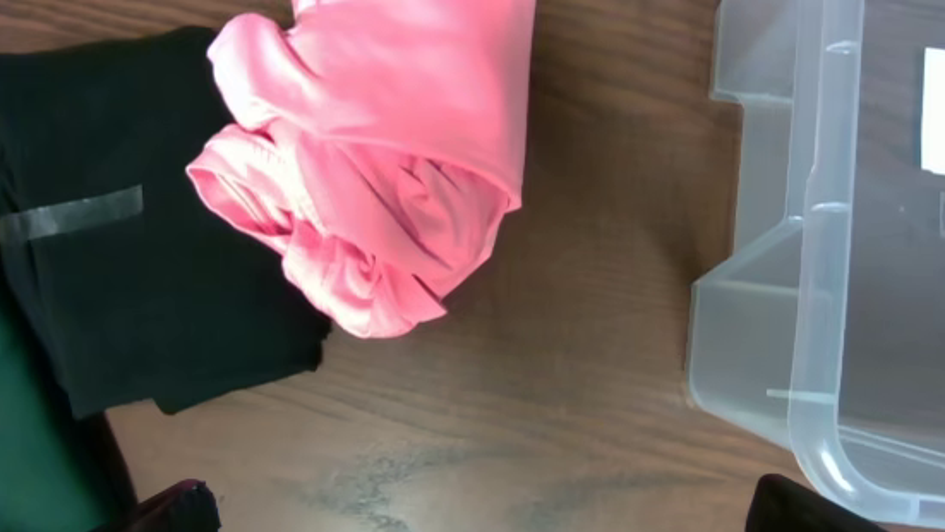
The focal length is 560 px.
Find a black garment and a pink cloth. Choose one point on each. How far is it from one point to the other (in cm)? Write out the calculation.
Black garment: at (175, 323), depth: about 25.0 cm
Pink cloth: at (361, 172), depth: about 24.7 cm
Difference across the image: about 10.8 cm
Depth difference = 25.0 - 24.7 = 0.3 cm
Total distance = sqrt(difference across the image^2 + depth difference^2) = sqrt(10.8^2 + 0.3^2) = 10.8 cm
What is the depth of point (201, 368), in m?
0.254
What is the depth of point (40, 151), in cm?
24.7
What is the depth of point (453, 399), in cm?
28.8
